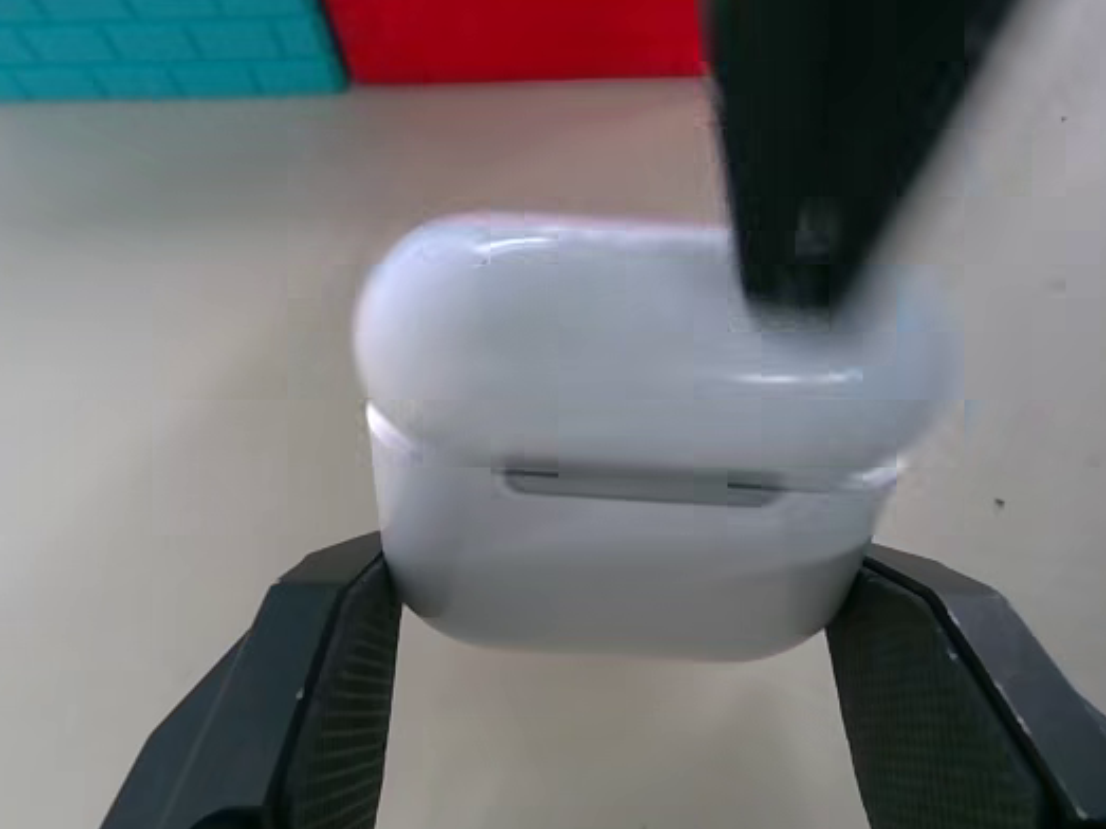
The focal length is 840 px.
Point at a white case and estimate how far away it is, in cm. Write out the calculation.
Position in the image: (631, 464)
Edge pixels: (369, 421), (902, 457)
Apparent size = sqrt((902 - 369)^2 + (457 - 421)^2) = 534 px
Physical size ≈ 4.6 cm
Depth = focal length * physical size / apparent size = 840 * 4.6 / 534 = 7.2 cm
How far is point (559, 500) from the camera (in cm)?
7.5
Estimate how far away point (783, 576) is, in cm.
7.9
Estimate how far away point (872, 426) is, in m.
0.067
